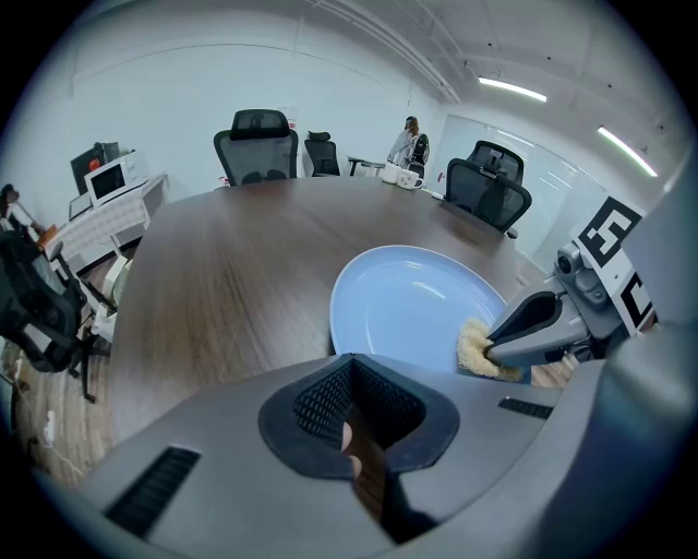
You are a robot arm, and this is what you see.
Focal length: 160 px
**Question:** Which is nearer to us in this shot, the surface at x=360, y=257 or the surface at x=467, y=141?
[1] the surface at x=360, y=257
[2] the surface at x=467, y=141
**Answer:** 1

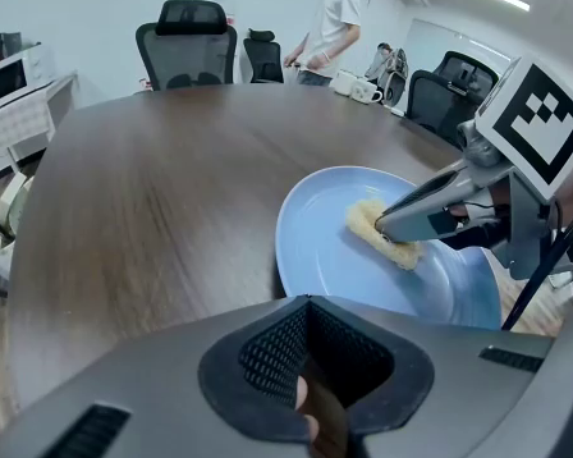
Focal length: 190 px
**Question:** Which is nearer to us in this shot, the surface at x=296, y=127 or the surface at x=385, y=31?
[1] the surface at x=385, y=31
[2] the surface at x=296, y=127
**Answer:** 2

